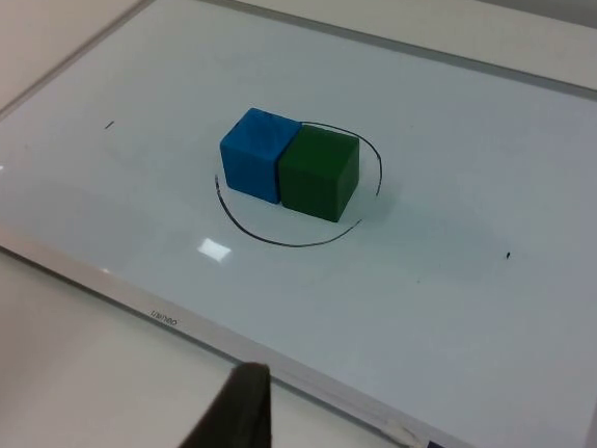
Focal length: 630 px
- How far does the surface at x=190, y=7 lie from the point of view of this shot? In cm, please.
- 73.2 centimetres
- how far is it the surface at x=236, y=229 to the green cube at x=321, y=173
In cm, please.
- 8.6 centimetres
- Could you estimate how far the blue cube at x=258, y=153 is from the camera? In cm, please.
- 48.1 centimetres
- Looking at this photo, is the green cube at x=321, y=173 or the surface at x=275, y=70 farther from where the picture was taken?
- the surface at x=275, y=70
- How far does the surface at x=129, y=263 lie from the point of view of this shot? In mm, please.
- 486 millimetres
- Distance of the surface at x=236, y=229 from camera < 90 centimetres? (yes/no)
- yes
